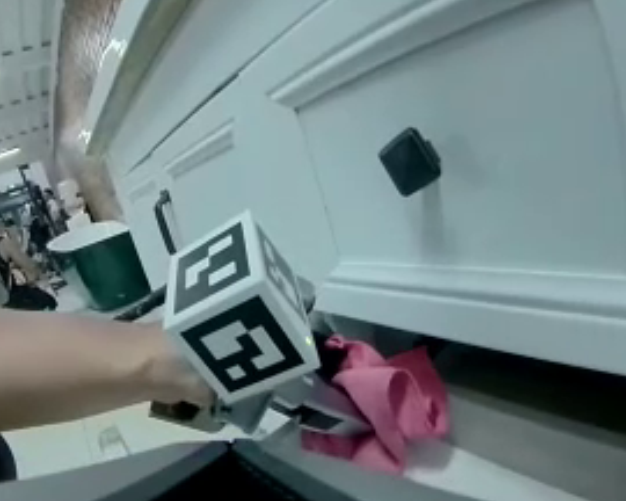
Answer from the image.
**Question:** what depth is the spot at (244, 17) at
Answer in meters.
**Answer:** That's 0.248 meters.

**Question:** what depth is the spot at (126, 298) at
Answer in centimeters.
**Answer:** 238.7 centimeters, roughly.

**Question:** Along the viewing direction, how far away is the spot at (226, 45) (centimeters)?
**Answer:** The depth is 27.8 centimeters.

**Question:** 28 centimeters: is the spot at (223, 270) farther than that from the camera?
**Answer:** No.

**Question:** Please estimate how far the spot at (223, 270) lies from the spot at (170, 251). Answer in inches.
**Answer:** Best guess: 16.5 inches.

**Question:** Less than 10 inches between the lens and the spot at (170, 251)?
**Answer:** No.

